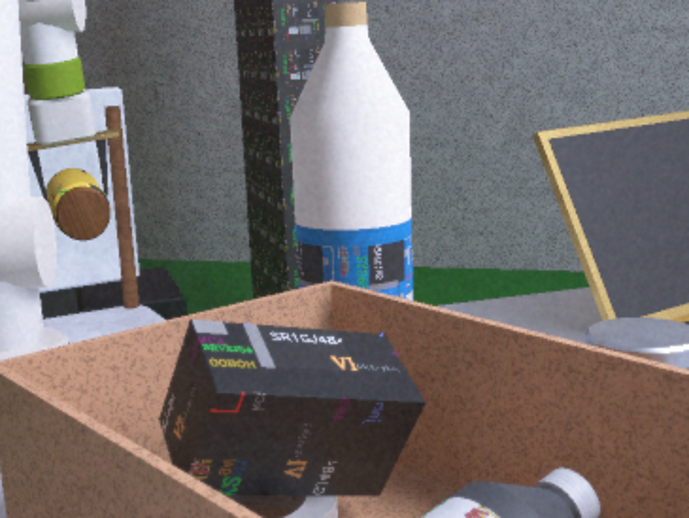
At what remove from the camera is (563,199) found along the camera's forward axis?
0.964 metres

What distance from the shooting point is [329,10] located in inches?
28.89

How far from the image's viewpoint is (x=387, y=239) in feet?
2.437

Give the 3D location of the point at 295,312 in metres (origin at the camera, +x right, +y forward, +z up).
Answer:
(-0.034, 0.706, -0.038)

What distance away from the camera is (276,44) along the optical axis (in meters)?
2.509

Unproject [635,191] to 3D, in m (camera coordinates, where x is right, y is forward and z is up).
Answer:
(0.283, 1.017, 0.065)

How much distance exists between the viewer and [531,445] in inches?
23.71

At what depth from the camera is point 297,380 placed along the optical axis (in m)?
0.552

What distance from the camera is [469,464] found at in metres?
0.646

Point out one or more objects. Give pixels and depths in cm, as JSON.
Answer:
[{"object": "box", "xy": [287, 409], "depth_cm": 54.4}, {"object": "jar", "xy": [78, 205], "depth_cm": 118.4}]

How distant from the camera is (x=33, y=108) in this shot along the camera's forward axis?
1.166 m
